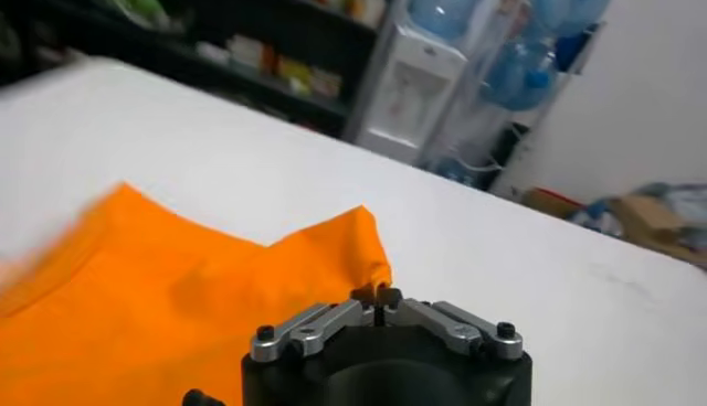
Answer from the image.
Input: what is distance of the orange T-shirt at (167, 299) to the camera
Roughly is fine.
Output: 11 in
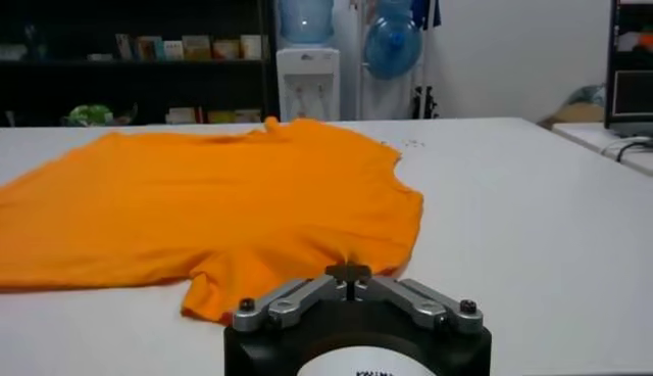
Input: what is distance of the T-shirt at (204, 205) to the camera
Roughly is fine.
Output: 15 in
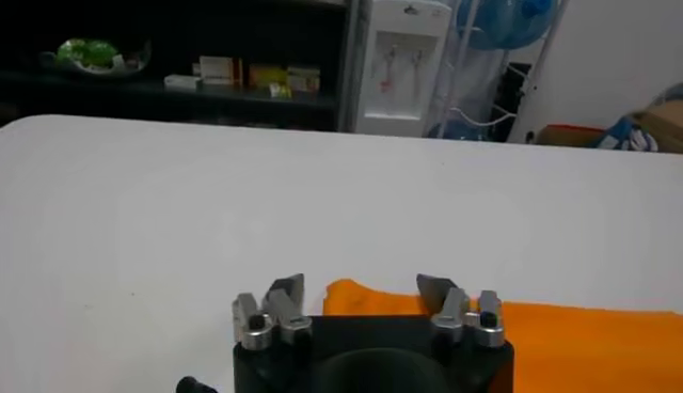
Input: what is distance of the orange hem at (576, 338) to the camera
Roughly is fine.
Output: 9 in
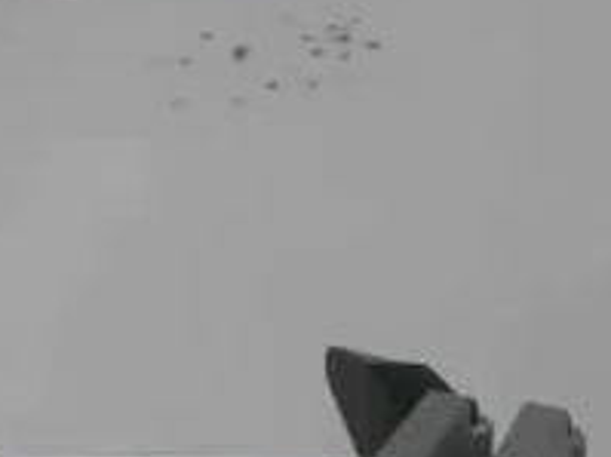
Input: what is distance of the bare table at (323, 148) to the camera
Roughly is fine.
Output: 18 in
